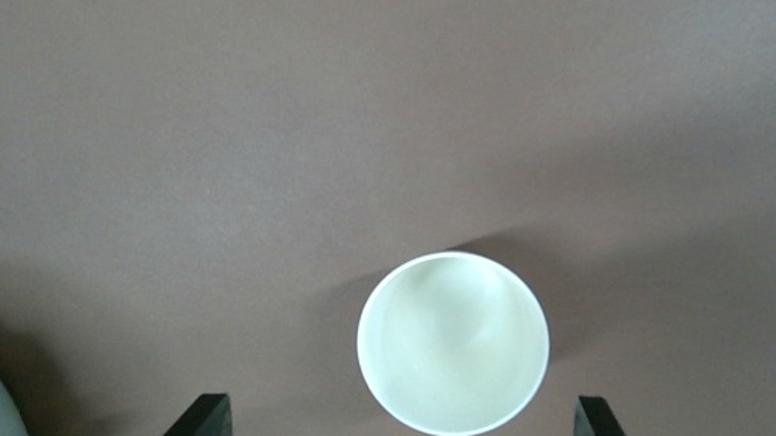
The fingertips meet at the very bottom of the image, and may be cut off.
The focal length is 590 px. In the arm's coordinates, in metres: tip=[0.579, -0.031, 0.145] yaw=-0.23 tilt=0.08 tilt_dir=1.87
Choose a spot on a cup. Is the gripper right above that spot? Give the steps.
Cup: at (453, 330)
Going straight down, the gripper lands at: (432, 320)
Offset right in the image ~ 0.010 m
Offset up in the image ~ -0.005 m
Image right, in the arm's axes = (cos(yaw), sin(yaw)) = (cos(-0.23), sin(-0.23)) = (0.974, -0.228)
Image up, in the arm's axes = (-sin(yaw), cos(yaw)) = (0.228, 0.974)
Move = offset right * image right + offset up * image up = 0.010 * (0.974, -0.228) + (-0.005) * (0.228, 0.974) = (0.009, -0.007) m
Target = tip + move = (0.579, -0.031) + (0.009, -0.007) = (0.588, -0.038) m
Length of the move = sqrt(0.009**2 + (-0.007)**2) = 0.011 m
Lined up (within 0.02 m)? 0.011 < 0.02, so yes
